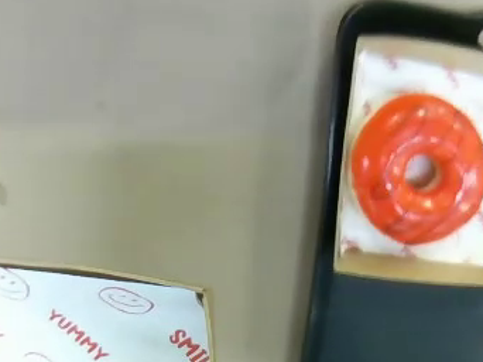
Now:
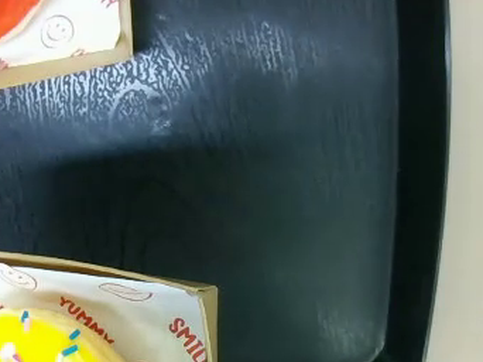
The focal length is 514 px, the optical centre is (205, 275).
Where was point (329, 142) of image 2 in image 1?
out of view
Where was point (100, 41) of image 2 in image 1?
[481, 255]
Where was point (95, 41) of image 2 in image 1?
[478, 254]
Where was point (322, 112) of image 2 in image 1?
out of view
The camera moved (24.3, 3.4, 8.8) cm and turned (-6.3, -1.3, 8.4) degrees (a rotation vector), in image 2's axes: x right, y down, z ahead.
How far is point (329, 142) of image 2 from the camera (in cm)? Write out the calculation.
In image 1: out of view, so can't triangulate
Depth by eye ≈ 25.9 cm
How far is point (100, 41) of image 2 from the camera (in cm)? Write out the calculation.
In image 1: (481, 255)
Lens distortion: too large to triangulate
Depth by eye ≈ 22.5 cm
